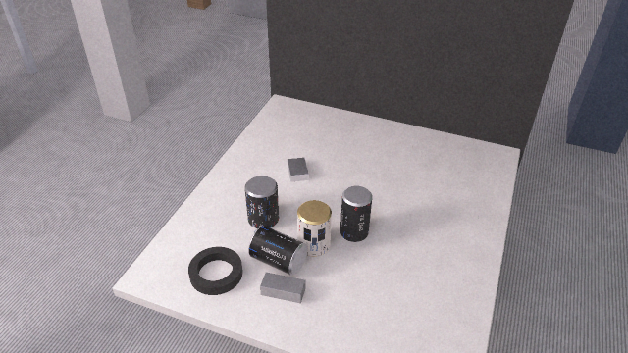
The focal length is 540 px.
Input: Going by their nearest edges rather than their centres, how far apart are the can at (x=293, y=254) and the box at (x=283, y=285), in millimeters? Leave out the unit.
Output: 9
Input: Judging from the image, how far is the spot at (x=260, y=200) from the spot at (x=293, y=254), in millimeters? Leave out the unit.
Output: 156
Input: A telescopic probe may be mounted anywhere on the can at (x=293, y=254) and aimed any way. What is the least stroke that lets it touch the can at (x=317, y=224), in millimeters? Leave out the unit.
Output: 7
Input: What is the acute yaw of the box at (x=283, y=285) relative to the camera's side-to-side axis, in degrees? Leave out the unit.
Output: 14
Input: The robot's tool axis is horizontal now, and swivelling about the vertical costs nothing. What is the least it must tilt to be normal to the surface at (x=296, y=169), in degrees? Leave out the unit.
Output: 90
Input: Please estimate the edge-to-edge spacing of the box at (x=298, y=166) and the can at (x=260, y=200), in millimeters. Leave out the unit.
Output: 112
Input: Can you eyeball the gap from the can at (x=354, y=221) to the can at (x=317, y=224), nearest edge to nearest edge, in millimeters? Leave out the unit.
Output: 32
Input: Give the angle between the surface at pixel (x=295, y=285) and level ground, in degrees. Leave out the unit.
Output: 0
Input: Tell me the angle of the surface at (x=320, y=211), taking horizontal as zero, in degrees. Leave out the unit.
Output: 0
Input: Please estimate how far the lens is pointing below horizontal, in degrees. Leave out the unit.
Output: 41
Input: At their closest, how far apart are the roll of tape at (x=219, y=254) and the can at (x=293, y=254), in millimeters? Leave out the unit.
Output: 20
